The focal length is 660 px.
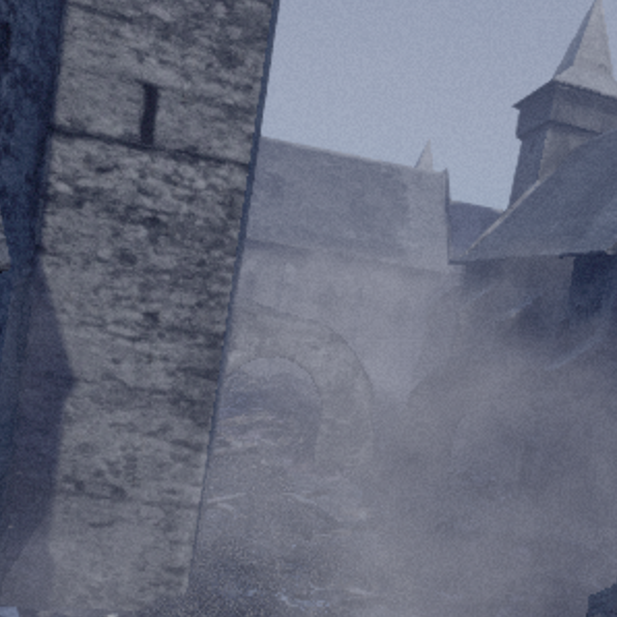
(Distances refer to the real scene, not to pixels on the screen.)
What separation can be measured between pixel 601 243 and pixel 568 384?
387cm

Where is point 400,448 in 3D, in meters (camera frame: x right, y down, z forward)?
(2.50, 3.76, 17.25)

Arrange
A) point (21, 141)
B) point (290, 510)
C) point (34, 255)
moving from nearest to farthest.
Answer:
point (21, 141) < point (34, 255) < point (290, 510)

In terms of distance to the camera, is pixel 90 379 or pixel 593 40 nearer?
pixel 90 379

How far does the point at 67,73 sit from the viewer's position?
9.31 m

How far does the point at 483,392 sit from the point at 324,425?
14.7 feet

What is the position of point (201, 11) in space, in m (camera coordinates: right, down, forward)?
(-1.35, -3.91, 9.37)

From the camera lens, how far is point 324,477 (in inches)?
693

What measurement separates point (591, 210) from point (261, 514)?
1367 centimetres

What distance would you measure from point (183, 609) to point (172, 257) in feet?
15.9

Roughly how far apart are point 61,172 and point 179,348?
275 centimetres

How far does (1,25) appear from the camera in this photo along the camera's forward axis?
7.35m

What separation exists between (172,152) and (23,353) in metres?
3.32

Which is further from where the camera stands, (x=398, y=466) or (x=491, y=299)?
(x=491, y=299)

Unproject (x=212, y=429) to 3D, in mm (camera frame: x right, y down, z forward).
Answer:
(-1437, 1906, 10392)

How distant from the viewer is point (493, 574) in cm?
1159

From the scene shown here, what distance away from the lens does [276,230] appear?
36.8m

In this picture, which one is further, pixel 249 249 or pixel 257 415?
pixel 249 249

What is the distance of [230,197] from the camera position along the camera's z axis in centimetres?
951

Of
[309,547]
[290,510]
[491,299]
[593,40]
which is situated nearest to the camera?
[309,547]

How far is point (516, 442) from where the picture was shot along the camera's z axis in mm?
20098

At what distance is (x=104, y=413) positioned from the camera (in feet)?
31.3

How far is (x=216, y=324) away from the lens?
9583 millimetres
